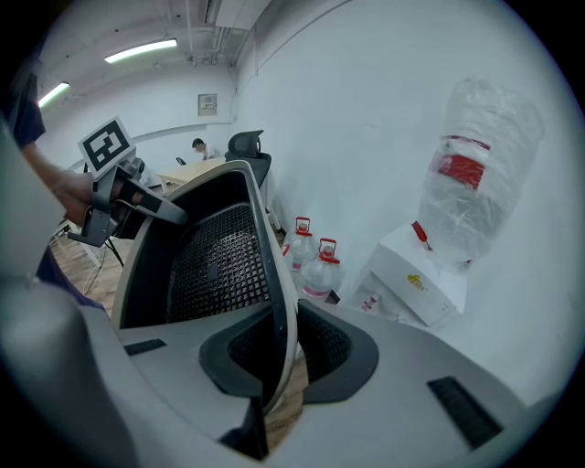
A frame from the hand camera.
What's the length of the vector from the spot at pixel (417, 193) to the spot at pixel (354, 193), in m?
0.326 m
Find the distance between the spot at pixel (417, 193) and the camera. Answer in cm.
42.3 cm
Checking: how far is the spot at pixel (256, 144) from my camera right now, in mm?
721 mm
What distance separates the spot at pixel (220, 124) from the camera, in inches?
105.2 in
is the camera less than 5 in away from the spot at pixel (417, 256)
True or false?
false
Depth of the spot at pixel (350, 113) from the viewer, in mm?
564 mm
